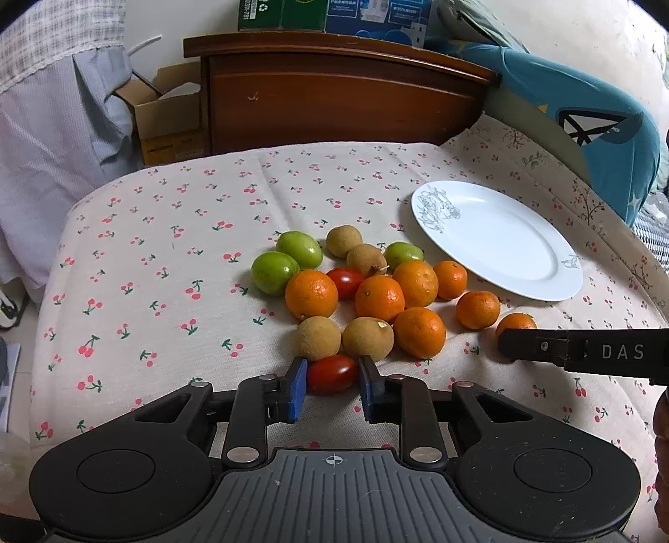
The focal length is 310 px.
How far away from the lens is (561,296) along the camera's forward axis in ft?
0.740

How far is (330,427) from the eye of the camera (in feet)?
0.487

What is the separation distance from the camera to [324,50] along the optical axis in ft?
1.058

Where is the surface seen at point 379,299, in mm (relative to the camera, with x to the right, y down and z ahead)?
(27, 7, 187)

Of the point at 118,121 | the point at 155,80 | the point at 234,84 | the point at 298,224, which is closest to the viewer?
the point at 298,224

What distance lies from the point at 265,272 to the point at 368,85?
35.7 cm

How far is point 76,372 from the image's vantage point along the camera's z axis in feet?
0.461

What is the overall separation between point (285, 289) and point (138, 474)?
15.9 centimetres

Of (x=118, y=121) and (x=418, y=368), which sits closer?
(x=418, y=368)

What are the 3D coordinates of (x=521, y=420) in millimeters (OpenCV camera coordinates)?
(53, 38, 72)

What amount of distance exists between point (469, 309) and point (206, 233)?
215 mm

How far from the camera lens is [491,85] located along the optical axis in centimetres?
40.5

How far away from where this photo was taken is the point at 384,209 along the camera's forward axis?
1.005 ft

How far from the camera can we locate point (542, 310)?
0.734ft

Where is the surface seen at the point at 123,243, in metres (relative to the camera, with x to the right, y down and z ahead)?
(-0.185, -0.040, 0.227)

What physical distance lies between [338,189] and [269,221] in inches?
3.74

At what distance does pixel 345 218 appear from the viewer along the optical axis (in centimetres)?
28.6

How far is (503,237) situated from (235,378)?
0.292 metres

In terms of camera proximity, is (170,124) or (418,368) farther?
(170,124)

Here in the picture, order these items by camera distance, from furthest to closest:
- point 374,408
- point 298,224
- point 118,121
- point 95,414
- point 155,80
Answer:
point 155,80
point 118,121
point 298,224
point 95,414
point 374,408

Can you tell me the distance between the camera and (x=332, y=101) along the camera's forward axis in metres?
0.394

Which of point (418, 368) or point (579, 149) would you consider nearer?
point (418, 368)

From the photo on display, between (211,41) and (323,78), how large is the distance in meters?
0.165
